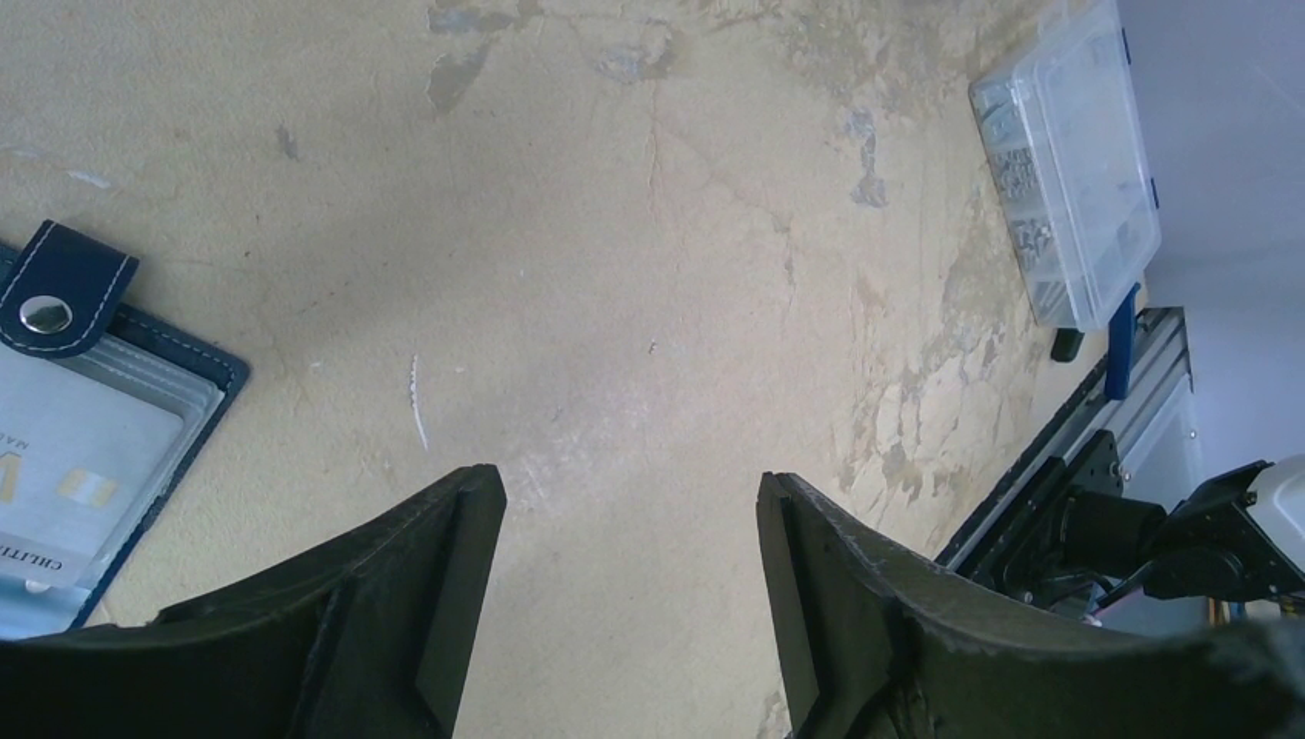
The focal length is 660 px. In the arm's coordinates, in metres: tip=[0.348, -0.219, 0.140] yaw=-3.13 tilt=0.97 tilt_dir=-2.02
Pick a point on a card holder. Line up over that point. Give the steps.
Card holder: pixel (120, 388)
Where the gripper would land: (458, 436)
Offset right in the picture: about -0.102 m
Offset up in the picture: about 0.020 m
Picture right, in the arm's axes = (cos(yaw), sin(yaw)) = (cos(-3.13), sin(-3.13)) = (-1.000, -0.012)
Picture up, in the arm's axes = (-sin(yaw), cos(yaw)) = (0.012, -1.000)
Move = offset right * picture right + offset up * picture up = -0.102 * (-1.000, -0.012) + 0.020 * (0.012, -1.000) = (0.102, -0.019) m
Target = tip + move = (0.348, -0.219) + (0.102, -0.019) = (0.450, -0.238) m
Distance to move = sqrt(0.102^2 + (-0.019)^2) = 0.104 m
Already lined up (within 0.02 m)? 0.104 >= 0.02, so no
